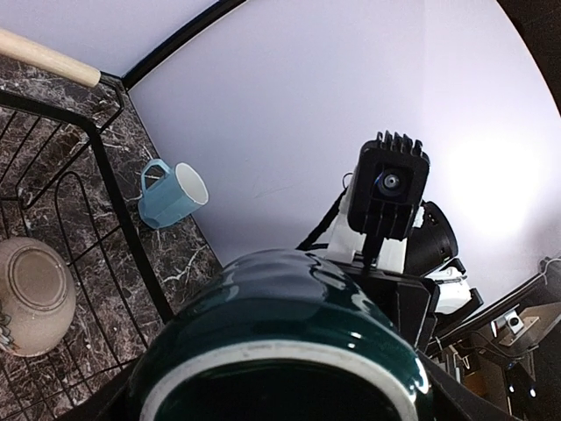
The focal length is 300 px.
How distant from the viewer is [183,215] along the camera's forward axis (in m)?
0.489

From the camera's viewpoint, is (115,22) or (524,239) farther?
(524,239)

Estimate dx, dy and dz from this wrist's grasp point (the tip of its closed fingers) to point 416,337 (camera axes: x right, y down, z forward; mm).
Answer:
(64, 4, 29)

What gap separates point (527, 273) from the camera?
0.580 m

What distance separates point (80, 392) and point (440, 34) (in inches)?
35.84

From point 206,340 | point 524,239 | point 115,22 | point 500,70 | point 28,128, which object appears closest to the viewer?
point 206,340

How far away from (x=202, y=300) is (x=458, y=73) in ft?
2.429

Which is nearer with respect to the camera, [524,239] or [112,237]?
[112,237]

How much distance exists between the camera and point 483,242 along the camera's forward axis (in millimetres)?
601

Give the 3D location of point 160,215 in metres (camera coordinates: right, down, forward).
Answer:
(-0.187, 0.006, 0.477)

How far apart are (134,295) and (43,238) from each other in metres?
0.157

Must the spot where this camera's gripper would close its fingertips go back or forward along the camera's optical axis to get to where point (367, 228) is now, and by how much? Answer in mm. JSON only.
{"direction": "forward", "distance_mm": 65}

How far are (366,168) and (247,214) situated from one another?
0.579m

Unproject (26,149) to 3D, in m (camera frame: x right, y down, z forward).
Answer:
(-0.343, -0.086, 0.315)

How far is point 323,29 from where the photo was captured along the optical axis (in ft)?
1.991

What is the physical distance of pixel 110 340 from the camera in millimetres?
313

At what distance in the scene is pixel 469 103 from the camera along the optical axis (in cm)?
56.0

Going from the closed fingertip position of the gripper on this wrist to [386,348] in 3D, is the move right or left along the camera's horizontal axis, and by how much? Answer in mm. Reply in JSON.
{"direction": "right", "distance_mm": 22}

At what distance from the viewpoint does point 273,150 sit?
2.220 feet

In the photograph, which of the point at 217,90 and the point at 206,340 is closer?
the point at 206,340

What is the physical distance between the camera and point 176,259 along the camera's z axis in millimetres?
533

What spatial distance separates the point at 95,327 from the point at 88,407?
31.6 cm

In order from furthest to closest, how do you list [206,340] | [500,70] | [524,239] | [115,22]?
[524,239] > [500,70] > [115,22] > [206,340]

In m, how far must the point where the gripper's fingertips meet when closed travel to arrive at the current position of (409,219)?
0.104

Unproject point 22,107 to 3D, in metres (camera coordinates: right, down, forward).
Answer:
(-0.209, -0.087, 0.179)

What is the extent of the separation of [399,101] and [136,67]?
0.666m

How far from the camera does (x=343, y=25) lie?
595 millimetres
